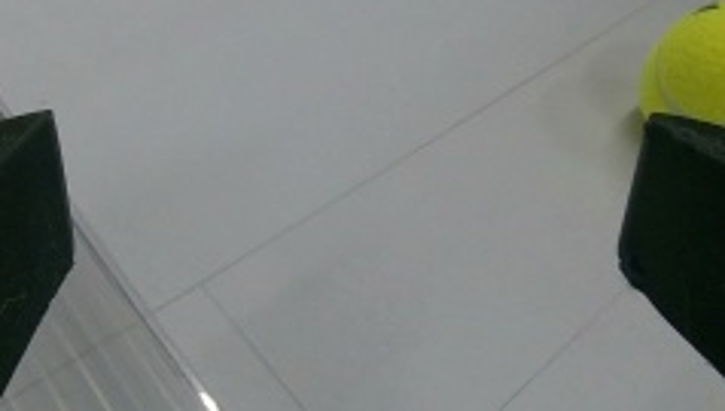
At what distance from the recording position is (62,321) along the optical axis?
197mm

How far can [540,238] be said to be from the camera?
0.832 ft

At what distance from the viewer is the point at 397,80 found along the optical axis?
0.293 meters

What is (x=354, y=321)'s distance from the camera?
0.218 meters

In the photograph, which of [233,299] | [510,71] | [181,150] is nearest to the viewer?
[233,299]

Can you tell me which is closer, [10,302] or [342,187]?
[10,302]

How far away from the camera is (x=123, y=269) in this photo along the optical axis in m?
0.212

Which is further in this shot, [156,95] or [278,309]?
[156,95]

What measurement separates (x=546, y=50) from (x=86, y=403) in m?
0.255

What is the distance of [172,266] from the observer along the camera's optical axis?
0.216 m

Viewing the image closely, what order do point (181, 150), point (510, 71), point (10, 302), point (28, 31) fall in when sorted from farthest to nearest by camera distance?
point (510, 71) > point (28, 31) > point (181, 150) > point (10, 302)

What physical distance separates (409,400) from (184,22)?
0.634 ft

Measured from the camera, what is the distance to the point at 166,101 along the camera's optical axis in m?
0.262

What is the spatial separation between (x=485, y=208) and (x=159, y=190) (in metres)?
0.122

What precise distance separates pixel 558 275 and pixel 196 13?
0.194 meters

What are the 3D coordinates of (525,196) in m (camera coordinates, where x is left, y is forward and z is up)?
(-0.063, 0.265, 0.004)

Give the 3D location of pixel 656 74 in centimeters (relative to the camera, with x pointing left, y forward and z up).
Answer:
(-11.6, 27.2, 5.2)

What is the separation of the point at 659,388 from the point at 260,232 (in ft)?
0.465

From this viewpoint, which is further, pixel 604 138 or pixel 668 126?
pixel 604 138

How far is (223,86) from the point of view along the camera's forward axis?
272mm

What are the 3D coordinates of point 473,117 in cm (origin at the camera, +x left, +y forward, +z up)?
(-4.7, 28.7, 3.8)

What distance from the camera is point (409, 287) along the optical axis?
23.0cm

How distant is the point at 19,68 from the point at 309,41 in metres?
0.124
